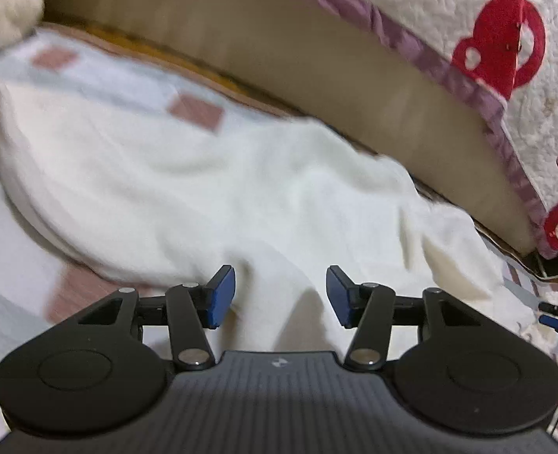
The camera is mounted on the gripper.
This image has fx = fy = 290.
Where in the image can you see the cream fleece garment?
=> <180, 181>
Is point <511, 114> nearer to the camera than point <153, 219>, or the other way round?
=> Point <153, 219>.
What distance separates the purple hem at <492, 106> from the camera?
=> 35.7 cm.
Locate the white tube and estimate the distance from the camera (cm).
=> I don't see a white tube.
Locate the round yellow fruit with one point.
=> I can't spot any round yellow fruit.
